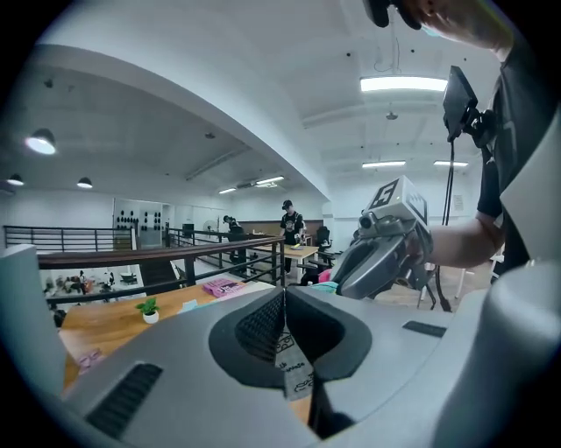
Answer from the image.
[request] Please tell me the depth of the spot at [331, 204] as seen from the camera.
[reply] 15.7 ft
[request] between the spot at [169, 235] and the spot at [382, 157] which is further from camera
[reply] the spot at [169, 235]
[request] which is nearer, the spot at [404, 199] or the spot at [295, 216]
[reply] the spot at [404, 199]
[request] More than 17 ft between the camera and the spot at [219, 136]? (yes/no)
[reply] no
[request] Range to the spot at [382, 220]?
[reply] 0.5 ft
